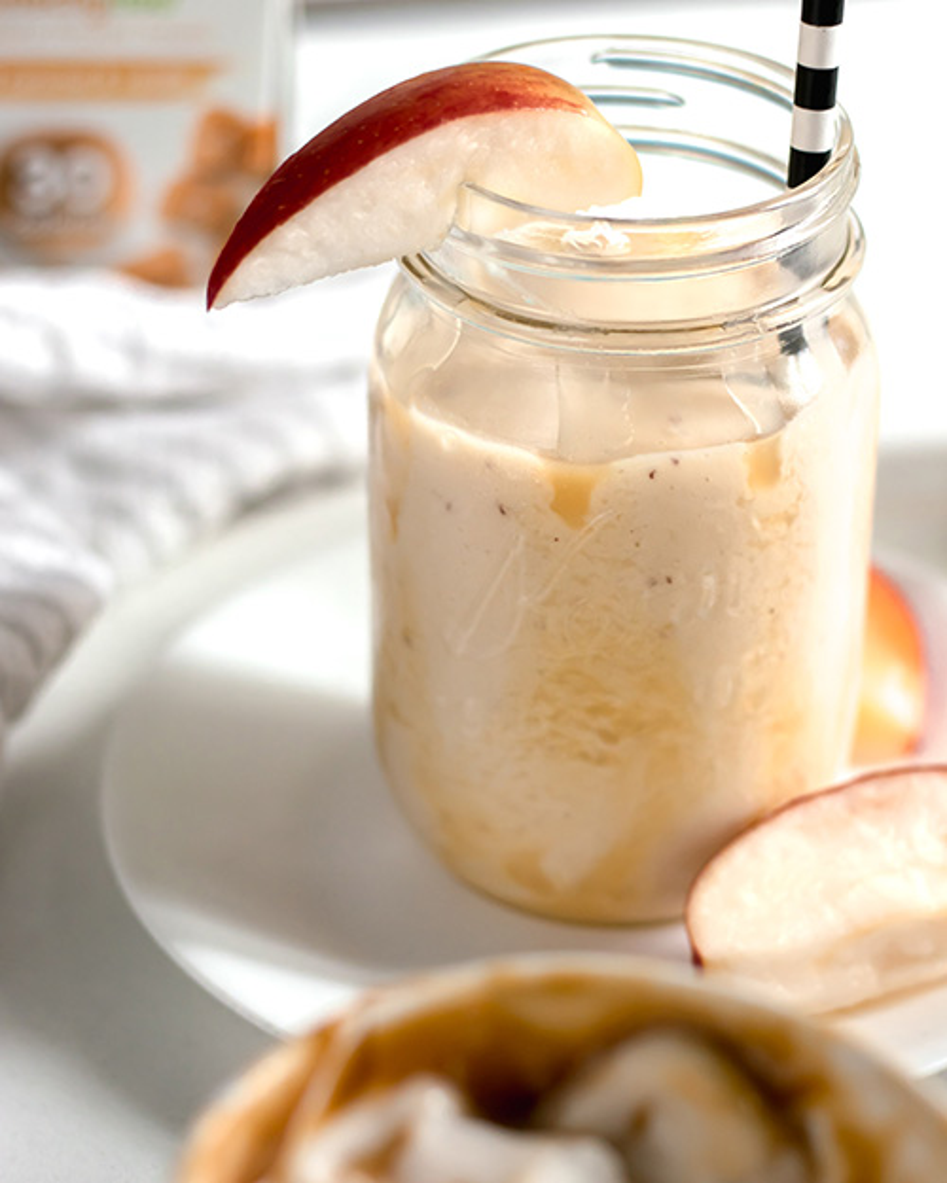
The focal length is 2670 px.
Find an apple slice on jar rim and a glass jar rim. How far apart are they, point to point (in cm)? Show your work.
Apple slice on jar rim: at (421, 175), depth ≈ 41.2 cm
Glass jar rim: at (678, 231), depth ≈ 40.5 cm
Gap in the image plane ≈ 4.0 cm
Depth gap = 41.2 − 40.5 = 0.7 cm
Distance = √(gap in the image plane² + depth gap²) = √(4.0² + 0.7²) = 4.1 cm
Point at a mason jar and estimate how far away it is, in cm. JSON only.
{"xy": [627, 498], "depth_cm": 41.6}
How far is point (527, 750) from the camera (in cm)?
44.3
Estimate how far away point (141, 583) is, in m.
0.562
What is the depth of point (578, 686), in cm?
43.4
